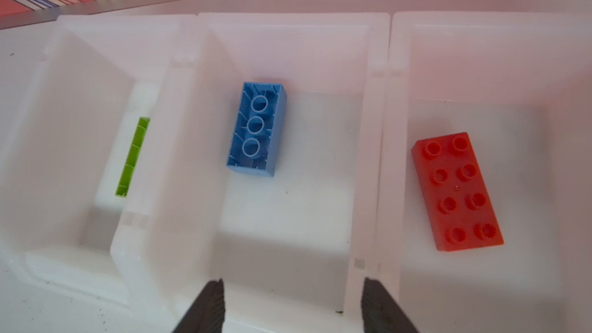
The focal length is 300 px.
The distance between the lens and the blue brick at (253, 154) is 8 inches.
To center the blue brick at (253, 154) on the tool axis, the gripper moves 1 inch to the left and 1 inch down.
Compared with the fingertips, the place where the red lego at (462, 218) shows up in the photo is higher.
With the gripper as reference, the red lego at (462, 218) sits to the right.
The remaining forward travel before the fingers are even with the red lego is 3 inches.
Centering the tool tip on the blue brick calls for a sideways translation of 1 inch to the left.
